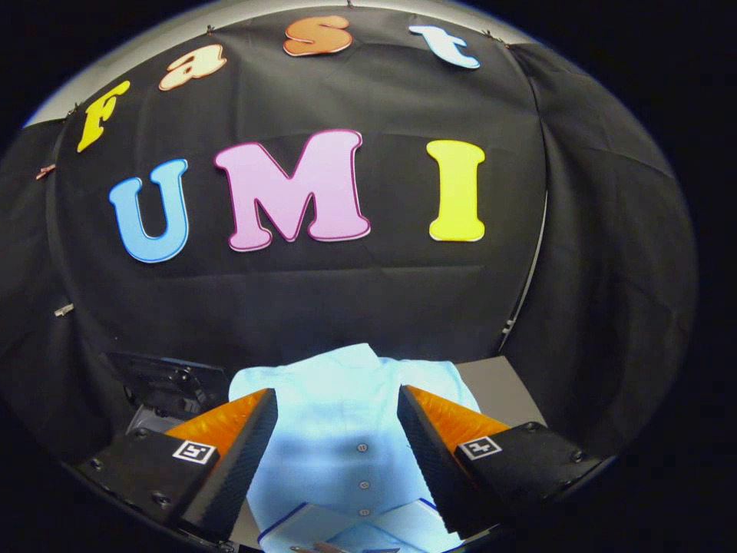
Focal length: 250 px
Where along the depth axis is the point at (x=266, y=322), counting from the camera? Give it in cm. Roughly 63.6 cm from the viewpoint.
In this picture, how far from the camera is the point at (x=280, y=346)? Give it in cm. That's 66.9 cm.
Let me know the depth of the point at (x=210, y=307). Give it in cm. 60.2 cm, roughly.
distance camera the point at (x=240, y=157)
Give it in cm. I'd say 47.0 cm.
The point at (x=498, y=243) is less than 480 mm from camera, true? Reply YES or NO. NO
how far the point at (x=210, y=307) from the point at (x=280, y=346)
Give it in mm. Around 242 mm, point to point.
